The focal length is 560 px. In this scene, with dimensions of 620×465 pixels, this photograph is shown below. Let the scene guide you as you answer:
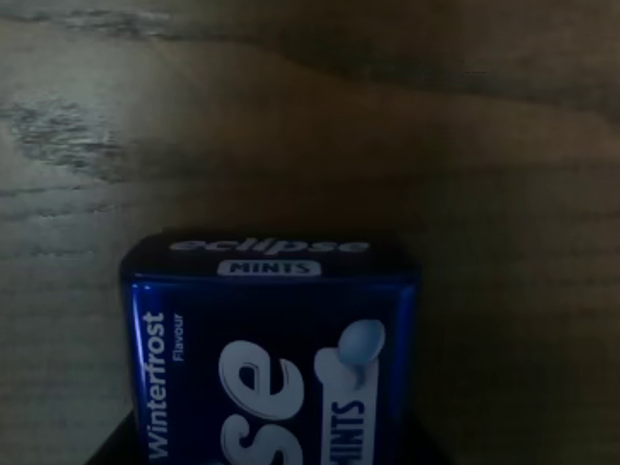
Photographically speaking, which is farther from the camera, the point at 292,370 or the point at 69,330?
the point at 69,330

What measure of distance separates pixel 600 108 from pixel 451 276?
1.30 inches

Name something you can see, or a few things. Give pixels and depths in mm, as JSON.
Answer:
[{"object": "dark blue mint tin", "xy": [270, 376], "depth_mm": 66}]

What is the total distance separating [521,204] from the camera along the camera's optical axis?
8.8 centimetres

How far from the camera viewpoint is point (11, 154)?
0.081m

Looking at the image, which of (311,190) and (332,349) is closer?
(332,349)

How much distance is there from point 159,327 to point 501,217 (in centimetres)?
5.4

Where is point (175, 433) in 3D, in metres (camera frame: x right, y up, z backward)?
(-0.017, -0.025, -0.067)

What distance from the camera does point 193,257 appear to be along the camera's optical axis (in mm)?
73

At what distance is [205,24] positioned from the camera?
79 mm

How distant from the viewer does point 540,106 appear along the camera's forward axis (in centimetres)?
8.5

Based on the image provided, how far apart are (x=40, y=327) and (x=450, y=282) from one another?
0.066 meters

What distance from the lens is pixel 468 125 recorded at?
0.085 meters

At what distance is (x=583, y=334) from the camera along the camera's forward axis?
0.094 metres

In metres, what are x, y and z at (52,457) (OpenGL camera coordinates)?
(-0.045, -0.039, -0.094)

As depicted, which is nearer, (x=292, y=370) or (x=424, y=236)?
(x=292, y=370)

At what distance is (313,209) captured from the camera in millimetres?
86

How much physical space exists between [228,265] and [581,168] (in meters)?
0.056
